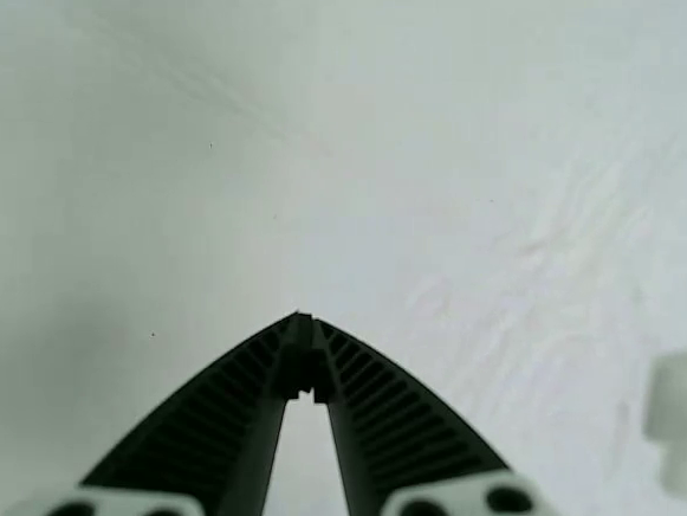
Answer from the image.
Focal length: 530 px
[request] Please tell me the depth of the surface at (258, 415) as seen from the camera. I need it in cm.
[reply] 9.7 centimetres.
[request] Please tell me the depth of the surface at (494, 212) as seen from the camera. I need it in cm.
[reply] 22.3 centimetres.
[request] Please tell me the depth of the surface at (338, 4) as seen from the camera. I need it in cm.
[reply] 22.9 centimetres.
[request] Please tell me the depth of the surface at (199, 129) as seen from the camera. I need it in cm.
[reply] 23.1 centimetres.
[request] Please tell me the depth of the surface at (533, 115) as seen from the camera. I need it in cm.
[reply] 22.3 centimetres.
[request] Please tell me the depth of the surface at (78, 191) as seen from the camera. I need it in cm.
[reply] 23.3 centimetres.
